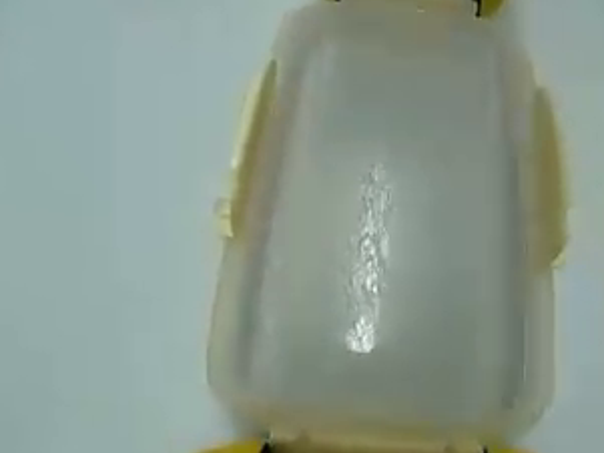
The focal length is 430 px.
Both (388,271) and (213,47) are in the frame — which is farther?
(213,47)

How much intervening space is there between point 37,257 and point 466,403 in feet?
0.641

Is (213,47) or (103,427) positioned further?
(213,47)

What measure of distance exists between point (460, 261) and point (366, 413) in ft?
0.210

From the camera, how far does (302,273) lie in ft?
0.500

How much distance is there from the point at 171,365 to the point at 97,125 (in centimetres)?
12.7

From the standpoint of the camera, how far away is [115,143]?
0.625ft

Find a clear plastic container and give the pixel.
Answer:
(382, 217)

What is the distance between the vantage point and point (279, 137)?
0.548ft

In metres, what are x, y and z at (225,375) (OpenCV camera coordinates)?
(-0.029, 0.052, 0.143)

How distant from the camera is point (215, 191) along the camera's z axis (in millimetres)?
172

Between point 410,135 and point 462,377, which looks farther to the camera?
point 410,135

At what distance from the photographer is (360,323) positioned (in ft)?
0.470

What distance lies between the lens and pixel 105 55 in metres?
0.217

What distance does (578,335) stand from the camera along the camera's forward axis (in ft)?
0.431

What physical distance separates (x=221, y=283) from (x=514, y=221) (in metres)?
0.113

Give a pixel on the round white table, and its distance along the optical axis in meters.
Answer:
[25, 277], 0.174 meters

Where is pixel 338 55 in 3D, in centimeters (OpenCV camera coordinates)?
(1.4, -8.0, 18.7)

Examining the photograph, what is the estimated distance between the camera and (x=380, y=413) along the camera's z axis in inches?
5.14
